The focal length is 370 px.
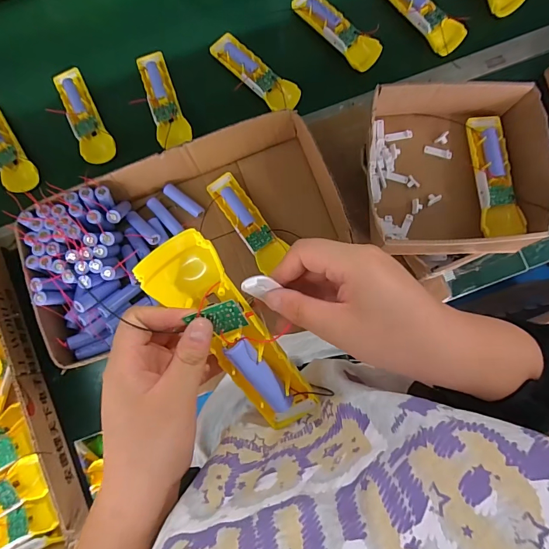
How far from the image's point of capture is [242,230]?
520 mm

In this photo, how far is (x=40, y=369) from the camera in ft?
1.671

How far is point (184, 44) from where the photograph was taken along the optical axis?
2.913ft

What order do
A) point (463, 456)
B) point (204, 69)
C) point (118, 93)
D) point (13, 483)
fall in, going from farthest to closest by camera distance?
1. point (204, 69)
2. point (118, 93)
3. point (13, 483)
4. point (463, 456)

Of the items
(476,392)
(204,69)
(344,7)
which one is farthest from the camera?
(204,69)

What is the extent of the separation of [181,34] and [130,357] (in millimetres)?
914

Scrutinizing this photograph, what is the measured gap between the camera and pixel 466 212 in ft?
1.608

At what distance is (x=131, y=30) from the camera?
2.703ft

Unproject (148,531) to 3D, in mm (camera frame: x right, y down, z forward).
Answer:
(-71, 145, 208)

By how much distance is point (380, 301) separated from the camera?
0.198m

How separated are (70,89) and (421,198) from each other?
0.556 meters

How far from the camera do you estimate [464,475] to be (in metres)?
0.154

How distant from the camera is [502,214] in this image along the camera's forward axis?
18.88 inches

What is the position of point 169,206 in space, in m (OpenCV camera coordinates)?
(-0.157, -0.101, 0.549)

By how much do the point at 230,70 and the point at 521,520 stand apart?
2.054 ft

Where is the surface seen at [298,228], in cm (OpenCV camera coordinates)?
(3.6, -6.8, 54.4)

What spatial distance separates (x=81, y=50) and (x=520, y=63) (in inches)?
33.14

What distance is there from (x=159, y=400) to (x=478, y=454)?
0.159m

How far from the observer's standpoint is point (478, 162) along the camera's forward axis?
48.1 cm

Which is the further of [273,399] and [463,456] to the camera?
[273,399]

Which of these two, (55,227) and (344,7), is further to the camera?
(344,7)

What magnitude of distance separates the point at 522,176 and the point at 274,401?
0.441 meters

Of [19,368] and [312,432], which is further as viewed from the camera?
[19,368]
